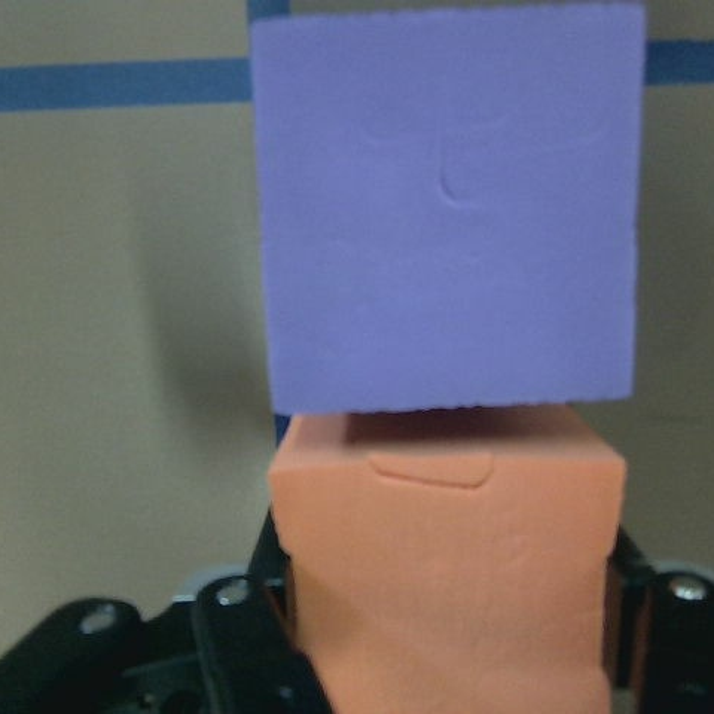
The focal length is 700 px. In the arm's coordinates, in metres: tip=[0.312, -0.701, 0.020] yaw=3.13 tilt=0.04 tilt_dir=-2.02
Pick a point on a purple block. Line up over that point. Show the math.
Purple block: at (449, 208)
Going straight down, the gripper lands at: (437, 523)
Gap right in the picture ≈ 0.000 m
Gap up in the picture ≈ 0.069 m
Picture right, in the arm's axes = (cos(yaw), sin(yaw)) = (cos(3.13), sin(3.13)) = (-1.000, 0.012)
Picture up, in the arm's axes = (-sin(yaw), cos(yaw)) = (-0.012, -1.000)
Move = gap right · picture right + gap up · picture up = 0.000 · (-1.000, 0.012) + 0.069 · (-0.012, -1.000) = (-0.001, -0.069) m
New position = tip + move = (0.312, -0.701) + (-0.001, -0.069) = (0.311, -0.770) m
Distance to move = √((-0.001)² + (-0.069)²) = 0.069 m
Lined up already (within 0.02 m)? 0.069 ≥ 0.02, so no
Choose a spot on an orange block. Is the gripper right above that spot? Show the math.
Orange block: at (446, 551)
Going straight down, the gripper lands at: (437, 523)
Gap right in the picture ≈ 0.000 m
Gap up in the picture ≈ 0.011 m, ignoring height (the point only appears below the landing spot because of the viewpoint)
Picture right, in the arm's axes = (cos(yaw), sin(yaw)) = (cos(3.13), sin(3.13)) = (-1.000, 0.012)
Picture up, in the arm's axes = (-sin(yaw), cos(yaw)) = (-0.012, -1.000)
Move = gap right · picture right + gap up · picture up = 0.000 · (-1.000, 0.012) + 0.011 · (-0.012, -1.000) = (0.000, -0.011) m
New position = tip + move = (0.312, -0.701) + (0.000, -0.011) = (0.312, -0.712) m
Distance to move = √(0.000² + (-0.011)²) = 0.011 m
Lined up (within 0.02 m)? 0.011 < 0.02, so yes
